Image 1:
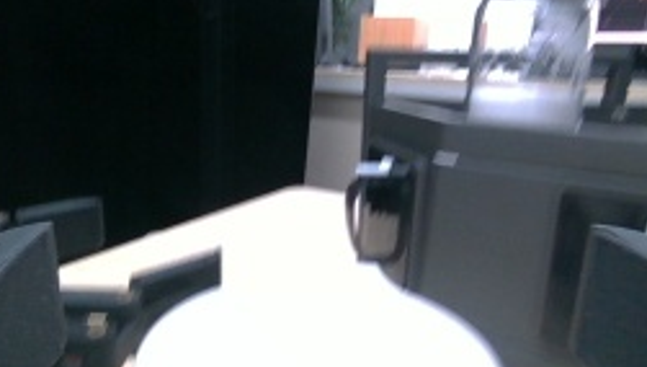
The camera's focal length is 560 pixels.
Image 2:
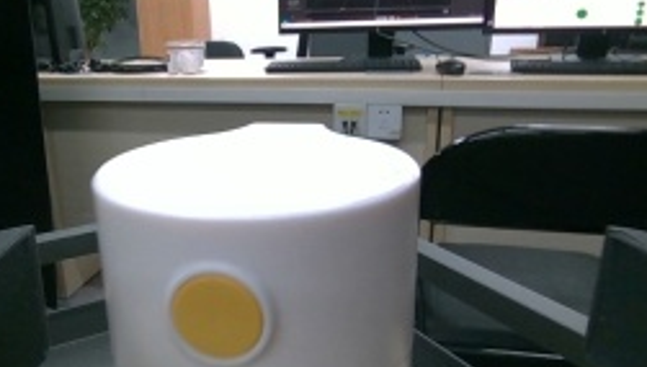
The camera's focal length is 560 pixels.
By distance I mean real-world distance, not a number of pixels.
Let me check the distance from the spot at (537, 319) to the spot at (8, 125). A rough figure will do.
1.3 m
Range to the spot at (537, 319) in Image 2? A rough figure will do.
0.3 m
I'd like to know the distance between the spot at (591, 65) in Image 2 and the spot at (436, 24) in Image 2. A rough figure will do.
0.4 m
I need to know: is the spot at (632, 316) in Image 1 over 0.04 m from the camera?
yes
